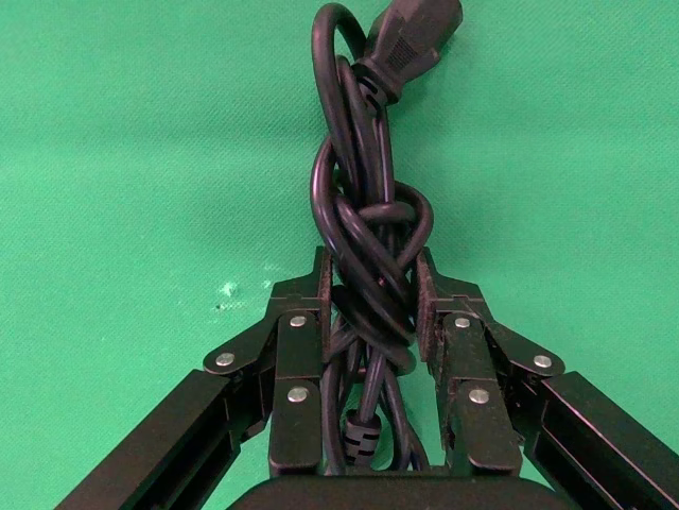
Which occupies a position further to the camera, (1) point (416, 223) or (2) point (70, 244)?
(2) point (70, 244)

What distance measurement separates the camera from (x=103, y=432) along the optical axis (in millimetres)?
208

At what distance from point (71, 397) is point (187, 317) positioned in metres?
0.068

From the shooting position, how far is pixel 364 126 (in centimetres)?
14.8

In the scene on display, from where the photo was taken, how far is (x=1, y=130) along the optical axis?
7.38 inches

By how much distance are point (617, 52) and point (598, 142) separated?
3.3cm

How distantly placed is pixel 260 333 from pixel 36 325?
0.451ft

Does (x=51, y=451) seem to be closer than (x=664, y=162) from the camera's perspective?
No

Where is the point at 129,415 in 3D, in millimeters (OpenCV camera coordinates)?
(-93, 72, 206)

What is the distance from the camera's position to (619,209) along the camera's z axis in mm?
179

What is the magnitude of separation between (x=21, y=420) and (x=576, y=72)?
0.277 meters

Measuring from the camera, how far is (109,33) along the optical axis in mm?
179

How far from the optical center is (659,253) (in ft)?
0.591

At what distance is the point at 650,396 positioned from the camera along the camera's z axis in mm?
191

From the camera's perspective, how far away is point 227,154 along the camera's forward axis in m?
0.184

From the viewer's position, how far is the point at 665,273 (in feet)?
0.595

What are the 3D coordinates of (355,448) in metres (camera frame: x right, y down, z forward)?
(0.006, 0.071, 0.168)

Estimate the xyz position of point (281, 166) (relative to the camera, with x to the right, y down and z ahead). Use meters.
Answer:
(-0.023, -0.035, 0.183)

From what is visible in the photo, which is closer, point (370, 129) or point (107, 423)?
point (370, 129)

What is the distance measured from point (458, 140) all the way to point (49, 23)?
0.165m

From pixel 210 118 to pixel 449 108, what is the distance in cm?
9.3
